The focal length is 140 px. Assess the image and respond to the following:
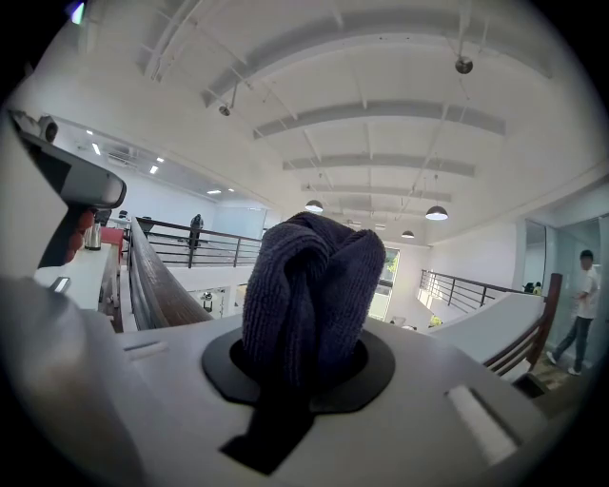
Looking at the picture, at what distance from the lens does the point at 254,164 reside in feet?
9.349

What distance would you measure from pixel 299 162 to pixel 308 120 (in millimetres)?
1362

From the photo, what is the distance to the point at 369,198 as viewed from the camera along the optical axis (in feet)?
13.189

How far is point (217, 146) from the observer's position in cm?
205.6

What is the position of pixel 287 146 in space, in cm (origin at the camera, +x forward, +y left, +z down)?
(281.5, 33.9, -204.2)

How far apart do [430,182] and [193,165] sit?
465.4 centimetres

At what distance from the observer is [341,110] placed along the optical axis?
1683 mm

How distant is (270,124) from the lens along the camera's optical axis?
2.217 m

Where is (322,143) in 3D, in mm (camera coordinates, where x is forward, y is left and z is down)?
(2537, -377, -1938)

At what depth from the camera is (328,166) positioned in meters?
2.984

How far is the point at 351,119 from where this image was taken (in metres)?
1.677

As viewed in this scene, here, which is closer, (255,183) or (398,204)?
(255,183)

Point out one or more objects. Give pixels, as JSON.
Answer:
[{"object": "handrail", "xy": [151, 285]}]

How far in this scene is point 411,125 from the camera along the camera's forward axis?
1.480 metres

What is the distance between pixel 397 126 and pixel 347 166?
1298mm

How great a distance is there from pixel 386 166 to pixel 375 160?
0.872 ft

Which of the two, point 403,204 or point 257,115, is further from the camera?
point 403,204

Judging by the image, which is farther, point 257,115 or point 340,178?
point 340,178
